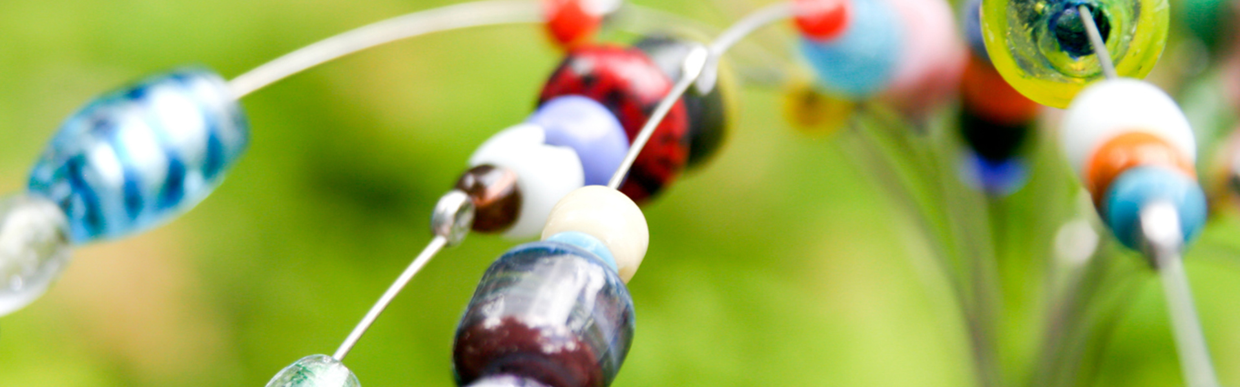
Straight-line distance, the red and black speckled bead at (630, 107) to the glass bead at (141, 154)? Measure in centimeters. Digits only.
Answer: 4.4
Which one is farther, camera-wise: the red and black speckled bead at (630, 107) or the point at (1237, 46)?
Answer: point at (1237, 46)
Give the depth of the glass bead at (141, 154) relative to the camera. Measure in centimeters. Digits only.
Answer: 9.4
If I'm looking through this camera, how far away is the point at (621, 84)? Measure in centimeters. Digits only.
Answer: 10.5
